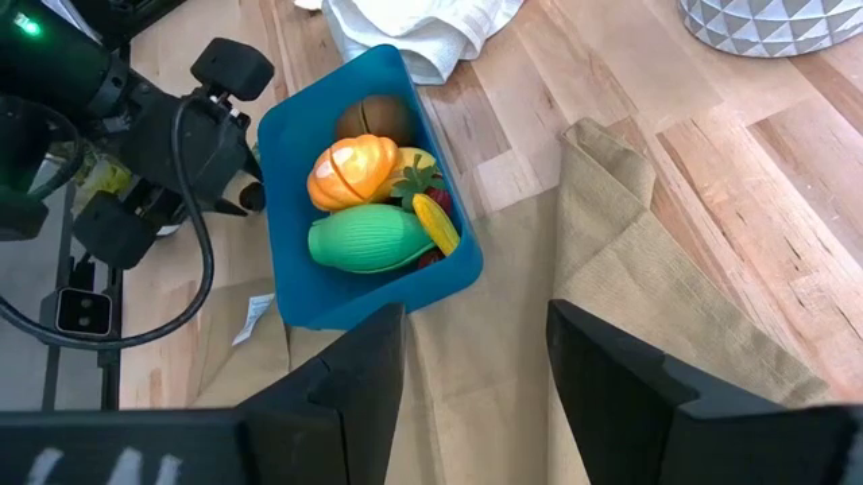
<question>Determine the lateral and vertical displacement of the end effector required to align it with the white patterned pot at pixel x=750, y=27 in the tool frame.
A: right: 175 millimetres, then down: 86 millimetres
B: left: 175 millimetres, then up: 86 millimetres
C: right: 175 millimetres, then up: 86 millimetres
D: left: 175 millimetres, then down: 86 millimetres</question>
<answer>C</answer>
<question>does the white care label fall within 200 millimetres of gripper tips
A: No
B: Yes</question>
<answer>A</answer>
<question>How far does the hand have to reach forward to get level with the white patterned pot?
A: 194 millimetres
B: 91 millimetres</question>
<answer>A</answer>
